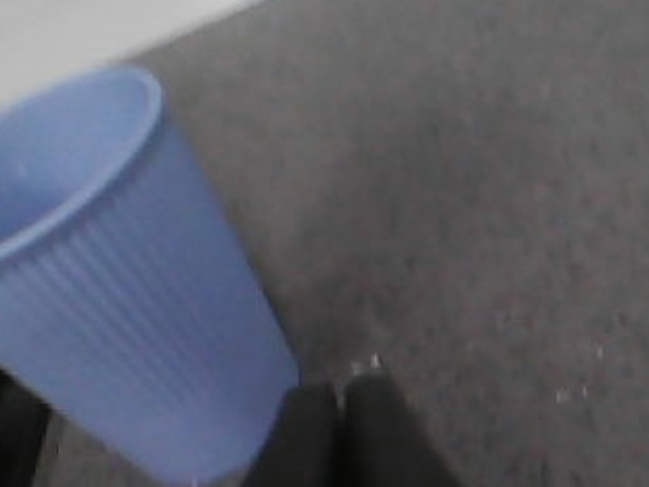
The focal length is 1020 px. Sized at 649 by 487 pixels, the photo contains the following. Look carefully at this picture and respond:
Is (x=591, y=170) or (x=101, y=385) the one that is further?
(x=591, y=170)

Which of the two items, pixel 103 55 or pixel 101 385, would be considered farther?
pixel 103 55

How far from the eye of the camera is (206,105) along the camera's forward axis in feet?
1.648

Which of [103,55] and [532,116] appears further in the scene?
[103,55]

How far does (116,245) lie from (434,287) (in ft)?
0.399

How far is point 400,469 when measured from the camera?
0.089 metres

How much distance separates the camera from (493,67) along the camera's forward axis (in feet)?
1.358

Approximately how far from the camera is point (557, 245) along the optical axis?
31.5cm

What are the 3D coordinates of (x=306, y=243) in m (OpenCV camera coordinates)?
(-0.007, 0.000, 0.376)

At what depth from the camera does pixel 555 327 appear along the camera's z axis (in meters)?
0.290

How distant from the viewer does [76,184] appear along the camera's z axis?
30.4 centimetres

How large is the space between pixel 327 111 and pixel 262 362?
0.604 ft

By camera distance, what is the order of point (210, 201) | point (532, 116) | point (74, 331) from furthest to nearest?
1. point (532, 116)
2. point (210, 201)
3. point (74, 331)

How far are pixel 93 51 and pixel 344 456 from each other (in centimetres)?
53.2

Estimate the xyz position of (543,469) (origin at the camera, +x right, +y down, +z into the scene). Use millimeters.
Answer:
(54, 56, 257)

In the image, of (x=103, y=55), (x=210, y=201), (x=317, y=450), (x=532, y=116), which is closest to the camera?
(x=317, y=450)

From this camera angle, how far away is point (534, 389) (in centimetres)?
27.7

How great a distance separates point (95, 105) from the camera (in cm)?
29.3

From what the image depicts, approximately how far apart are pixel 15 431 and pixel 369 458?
29.6cm

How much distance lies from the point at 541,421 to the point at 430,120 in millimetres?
167

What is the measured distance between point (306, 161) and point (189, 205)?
0.171 m

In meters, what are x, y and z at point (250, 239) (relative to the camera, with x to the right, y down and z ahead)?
(-0.029, -0.002, 0.395)

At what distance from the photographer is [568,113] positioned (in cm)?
36.5
